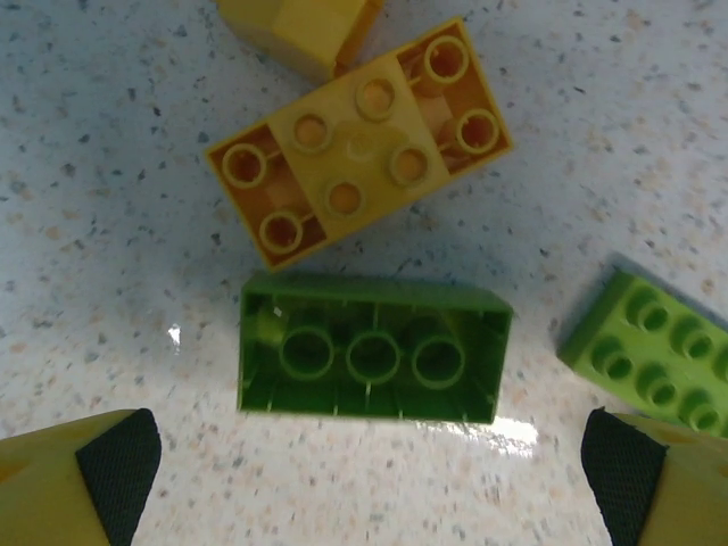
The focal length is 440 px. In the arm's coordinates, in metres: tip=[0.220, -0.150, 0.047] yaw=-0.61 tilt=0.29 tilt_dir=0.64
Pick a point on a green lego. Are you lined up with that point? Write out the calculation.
Green lego: at (334, 346)
Going straight down, the gripper lands at: (364, 399)
Gap right in the picture ≈ -0.007 m
Gap up in the picture ≈ 0.013 m
Picture right, in the arm's axes = (cos(yaw), sin(yaw)) = (cos(-0.61), sin(-0.61)) = (0.820, -0.573)
Picture up, in the arm's axes = (-sin(yaw), cos(yaw)) = (0.573, 0.820)
Move = gap right × picture right + gap up × picture up = -0.007 × (0.820, -0.573) + 0.013 × (0.573, 0.820) = (0.002, 0.015) m
Goal = tip + move = (0.220, -0.150) + (0.002, 0.015) = (0.222, -0.135) m
Length of the move = √(0.002² + 0.015²) = 0.015 m
Lined up (within 0.02 m)? 0.015 < 0.02, so yes
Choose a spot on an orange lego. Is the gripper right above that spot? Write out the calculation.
Orange lego: at (385, 135)
Going straight down, the gripper lands at: (364, 399)
Gap right in the picture ≈ 0.005 m
Gap up in the picture ≈ 0.063 m
Picture right, in the arm's axes = (cos(yaw), sin(yaw)) = (cos(-0.61), sin(-0.61)) = (0.820, -0.573)
Picture up, in the arm's axes = (-sin(yaw), cos(yaw)) = (0.573, 0.820)
Move = gap right × picture right + gap up × picture up = 0.005 × (0.820, -0.573) + 0.063 × (0.573, 0.820) = (0.040, 0.049) m
Goal = tip + move = (0.220, -0.150) + (0.040, 0.049) = (0.260, -0.101) m
Length of the move = √(0.040² + 0.049²) = 0.063 m
Lined up (within 0.02 m)? 0.063 ≥ 0.02, so no
